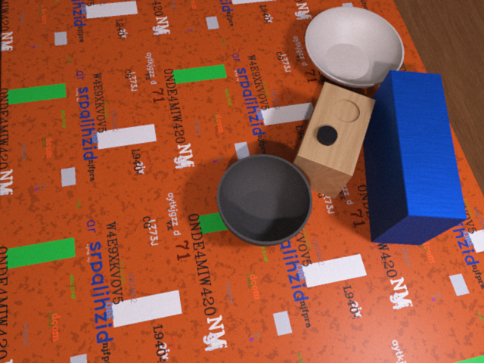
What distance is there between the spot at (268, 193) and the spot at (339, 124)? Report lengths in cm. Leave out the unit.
10.6
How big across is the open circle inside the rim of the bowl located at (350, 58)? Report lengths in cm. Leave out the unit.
12.1
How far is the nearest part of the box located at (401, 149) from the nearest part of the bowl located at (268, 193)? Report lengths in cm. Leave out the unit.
7.5
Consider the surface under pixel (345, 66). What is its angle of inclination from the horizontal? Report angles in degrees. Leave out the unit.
0
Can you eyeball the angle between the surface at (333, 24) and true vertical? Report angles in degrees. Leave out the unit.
46
